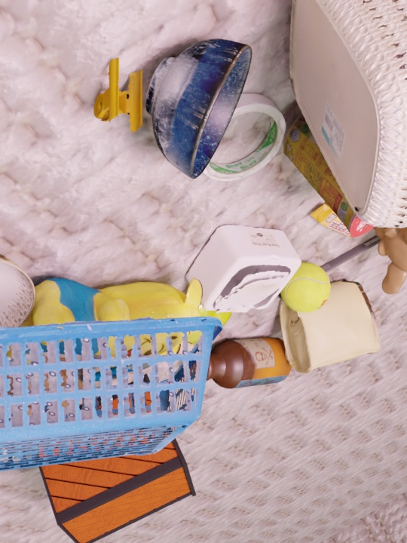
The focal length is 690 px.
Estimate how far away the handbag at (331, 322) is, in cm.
97.1
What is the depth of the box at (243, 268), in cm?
79.8
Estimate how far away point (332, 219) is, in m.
0.842
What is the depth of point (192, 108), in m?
0.525
